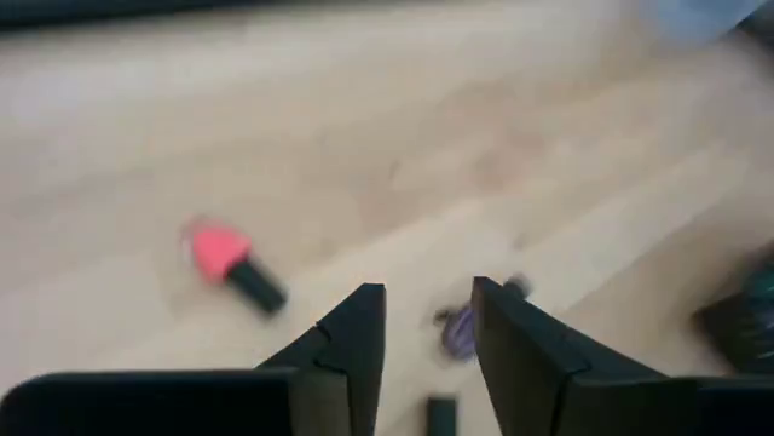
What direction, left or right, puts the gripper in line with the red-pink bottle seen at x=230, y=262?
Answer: left
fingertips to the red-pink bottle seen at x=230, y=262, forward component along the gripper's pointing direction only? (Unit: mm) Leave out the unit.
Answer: 84
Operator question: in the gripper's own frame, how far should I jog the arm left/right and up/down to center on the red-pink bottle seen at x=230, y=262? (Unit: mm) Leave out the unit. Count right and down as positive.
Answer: (-92, 32)
